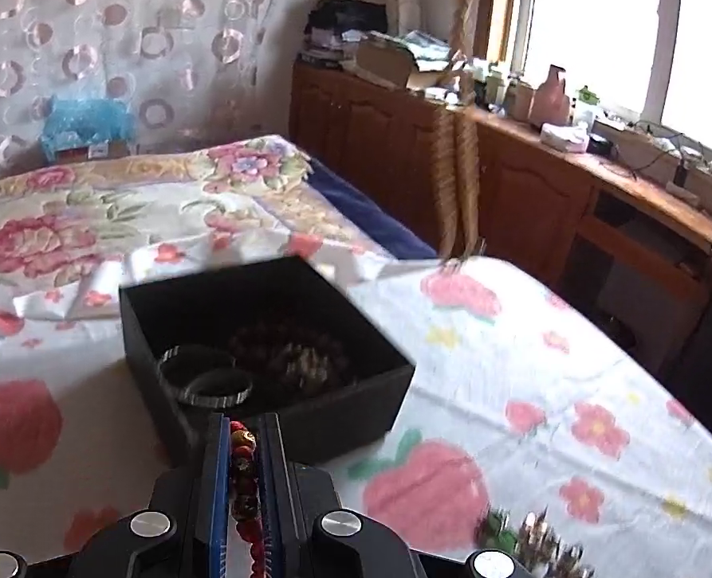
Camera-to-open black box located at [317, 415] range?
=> 9 inches
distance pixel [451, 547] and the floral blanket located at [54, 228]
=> 41 inches
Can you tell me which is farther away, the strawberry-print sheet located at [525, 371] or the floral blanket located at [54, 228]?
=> the floral blanket
